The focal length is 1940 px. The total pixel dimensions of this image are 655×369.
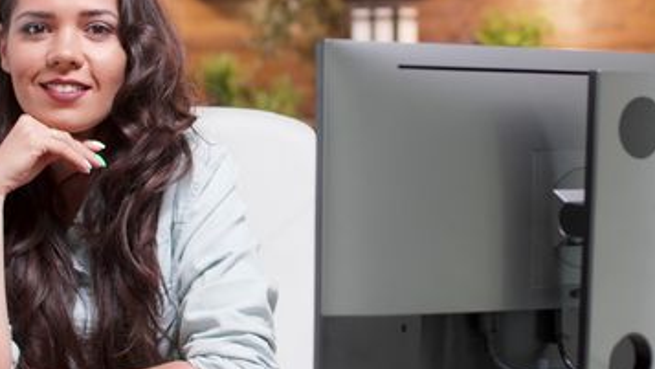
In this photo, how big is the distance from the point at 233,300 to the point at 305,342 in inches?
14.8

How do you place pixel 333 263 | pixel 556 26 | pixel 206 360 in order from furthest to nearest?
pixel 556 26 > pixel 206 360 > pixel 333 263

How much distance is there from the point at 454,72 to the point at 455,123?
5 cm

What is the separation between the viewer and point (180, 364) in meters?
2.48

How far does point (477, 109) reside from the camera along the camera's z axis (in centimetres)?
202

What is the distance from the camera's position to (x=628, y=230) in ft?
6.71

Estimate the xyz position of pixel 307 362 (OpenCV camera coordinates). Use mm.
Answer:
(-30, 269, 2939)

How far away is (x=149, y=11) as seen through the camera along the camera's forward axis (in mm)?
2774

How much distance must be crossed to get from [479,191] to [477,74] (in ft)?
0.40

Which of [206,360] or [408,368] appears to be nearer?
[408,368]

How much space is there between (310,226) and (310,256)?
45 millimetres

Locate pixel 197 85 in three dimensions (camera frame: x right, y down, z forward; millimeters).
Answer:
(-204, -155, 3041)

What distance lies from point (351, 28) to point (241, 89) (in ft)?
1.43

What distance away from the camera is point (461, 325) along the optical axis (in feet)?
6.80

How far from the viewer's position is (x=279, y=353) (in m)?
2.95

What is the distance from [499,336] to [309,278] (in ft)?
2.92

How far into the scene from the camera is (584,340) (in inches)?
80.1

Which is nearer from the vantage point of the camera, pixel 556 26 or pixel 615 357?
pixel 615 357

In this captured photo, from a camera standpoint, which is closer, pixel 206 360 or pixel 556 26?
pixel 206 360

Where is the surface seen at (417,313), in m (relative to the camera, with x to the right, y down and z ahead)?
(0.09, 0.13, 2.01)

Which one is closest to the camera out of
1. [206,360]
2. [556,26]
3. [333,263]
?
[333,263]

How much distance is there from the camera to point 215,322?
256cm

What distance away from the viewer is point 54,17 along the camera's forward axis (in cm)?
271
